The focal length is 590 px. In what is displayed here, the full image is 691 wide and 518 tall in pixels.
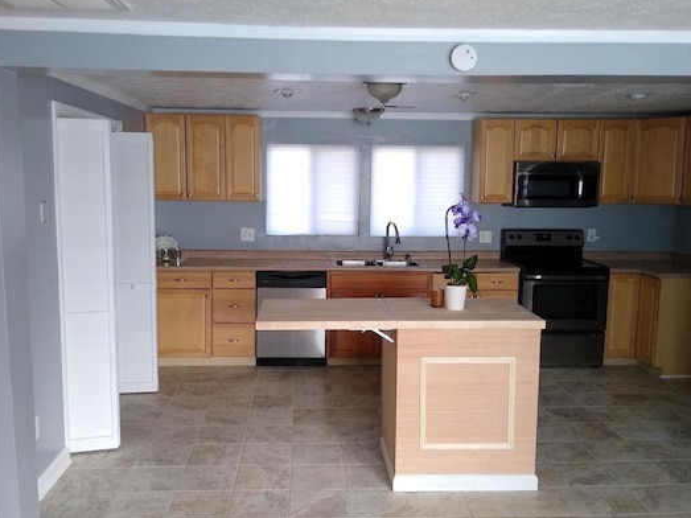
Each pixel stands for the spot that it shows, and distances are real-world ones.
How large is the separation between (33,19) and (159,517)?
226 cm

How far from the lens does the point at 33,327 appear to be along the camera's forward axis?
303 cm

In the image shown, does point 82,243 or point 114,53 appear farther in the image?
point 82,243

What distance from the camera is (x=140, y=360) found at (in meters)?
4.42

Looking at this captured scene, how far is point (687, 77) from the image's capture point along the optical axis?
2.45 meters

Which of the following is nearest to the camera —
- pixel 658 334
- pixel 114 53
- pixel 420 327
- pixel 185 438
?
pixel 114 53

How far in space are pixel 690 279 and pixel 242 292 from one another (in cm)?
367

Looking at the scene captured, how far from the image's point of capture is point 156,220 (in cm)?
547

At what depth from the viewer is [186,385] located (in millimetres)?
4673

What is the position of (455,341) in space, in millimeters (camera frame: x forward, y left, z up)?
(3074, -564, -426)

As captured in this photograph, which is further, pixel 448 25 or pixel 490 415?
pixel 490 415

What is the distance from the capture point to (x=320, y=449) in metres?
3.60

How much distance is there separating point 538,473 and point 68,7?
126 inches

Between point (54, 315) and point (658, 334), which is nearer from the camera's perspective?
point (54, 315)

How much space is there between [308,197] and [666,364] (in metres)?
3.38

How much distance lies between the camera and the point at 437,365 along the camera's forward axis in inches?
121

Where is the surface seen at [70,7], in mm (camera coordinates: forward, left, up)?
(2050, 961, 879)

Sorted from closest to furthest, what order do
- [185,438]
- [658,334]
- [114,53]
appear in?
[114,53] < [185,438] < [658,334]

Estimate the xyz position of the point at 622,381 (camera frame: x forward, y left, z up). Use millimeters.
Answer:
(4897, -2260, -996)

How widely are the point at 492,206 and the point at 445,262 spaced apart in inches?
27.9

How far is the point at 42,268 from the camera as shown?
10.3 feet

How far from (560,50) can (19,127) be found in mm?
2209

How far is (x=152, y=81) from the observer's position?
3.85 meters
